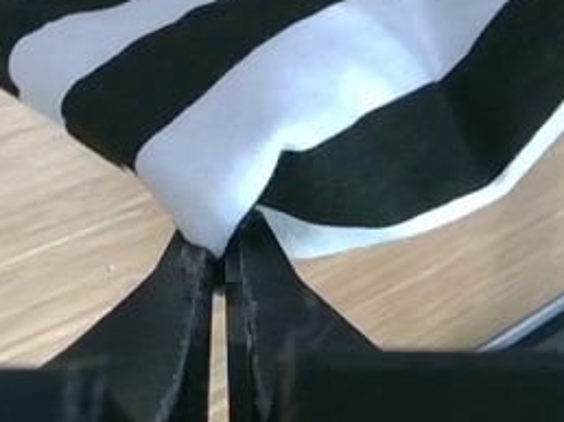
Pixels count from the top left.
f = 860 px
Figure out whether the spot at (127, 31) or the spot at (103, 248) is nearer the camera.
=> The spot at (127, 31).
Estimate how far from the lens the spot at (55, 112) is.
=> ~14.0 centimetres.
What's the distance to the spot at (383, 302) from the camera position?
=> ~43.0 centimetres.
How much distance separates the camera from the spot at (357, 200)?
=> ~13.5 centimetres.
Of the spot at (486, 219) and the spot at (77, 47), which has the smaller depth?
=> The spot at (77, 47).
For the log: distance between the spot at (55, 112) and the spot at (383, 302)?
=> ~30.9 centimetres.
